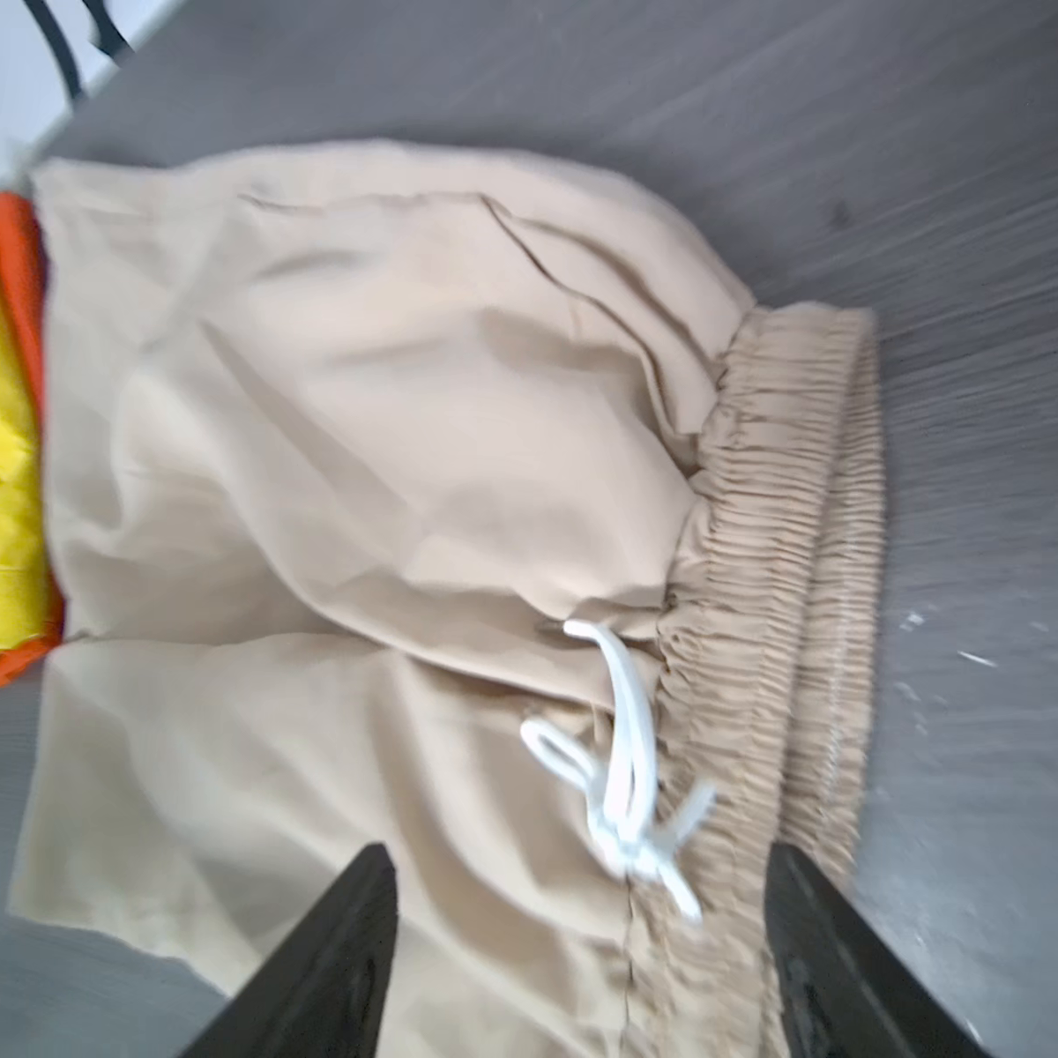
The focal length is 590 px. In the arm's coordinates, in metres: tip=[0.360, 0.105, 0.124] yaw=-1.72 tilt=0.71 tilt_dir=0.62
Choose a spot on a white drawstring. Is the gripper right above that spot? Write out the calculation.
White drawstring: pixel (623, 778)
Spot straight below the gripper: (733, 727)
Offset right in the image ≈ -0.023 m
Offset up in the image ≈ -0.010 m
Image right, in the arm's axes = (cos(yaw), sin(yaw)) = (cos(-1.72), sin(-1.72)) = (-0.149, -0.989)
Image up, in the arm's axes = (-sin(yaw), cos(yaw)) = (0.989, -0.149)
Move = offset right · image right + offset up · image up = -0.023 · (-0.149, -0.989) + (-0.010) · (0.989, -0.149) = (-0.006, 0.024) m
New position = tip + move = (0.360, 0.105) + (-0.006, 0.024) = (0.354, 0.129) m
Length of the move = √((-0.006)² + 0.024²) = 0.025 m
Lined up (within 0.02 m)? 0.025 ≥ 0.02, so no
